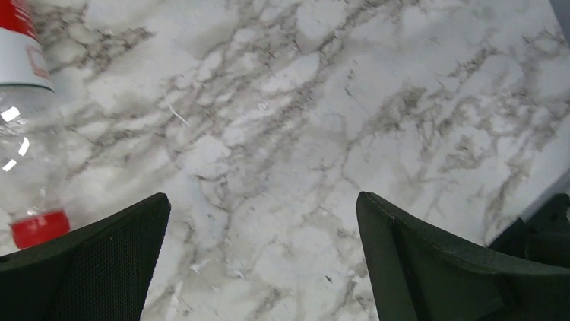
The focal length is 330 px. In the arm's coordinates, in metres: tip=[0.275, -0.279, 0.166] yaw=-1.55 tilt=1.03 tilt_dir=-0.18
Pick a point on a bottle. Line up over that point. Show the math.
Bottle: at (7, 118)
Where the gripper would land: (212, 198)
Offset right in the picture ≈ -0.150 m
Offset up in the picture ≈ 0.057 m
Picture right, in the arm's axes = (cos(yaw), sin(yaw)) = (cos(-1.55), sin(-1.55)) = (0.021, -1.000)
Picture up, in the arm's axes = (-sin(yaw), cos(yaw)) = (1.000, 0.021)
Move = offset right × picture right + offset up × picture up = -0.150 × (0.021, -1.000) + 0.057 × (1.000, 0.021) = (0.054, 0.151) m
Target = tip + move = (0.275, -0.279) + (0.054, 0.151) = (0.329, -0.128) m
Length of the move = √(0.054² + 0.151²) = 0.160 m
Lined up to begin with (within 0.02 m)? 0.160 ≥ 0.02, so no
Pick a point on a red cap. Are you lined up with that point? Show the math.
Red cap: at (41, 228)
Where the gripper would land: (212, 198)
Offset right in the picture ≈ -0.118 m
Offset up in the picture ≈ -0.020 m
Picture right, in the arm's axes = (cos(yaw), sin(yaw)) = (cos(-1.55), sin(-1.55)) = (0.021, -1.000)
Picture up, in the arm's axes = (-sin(yaw), cos(yaw)) = (1.000, 0.021)
Move = offset right × picture right + offset up × picture up = -0.118 × (0.021, -1.000) + (-0.020) × (1.000, 0.021) = (-0.022, 0.118) m
Target = tip + move = (0.275, -0.279) + (-0.022, 0.118) = (0.253, -0.161) m
Length of the move = √((-0.022)² + 0.118²) = 0.120 m
Lined up (within 0.02 m)? 0.120 ≥ 0.02, so no
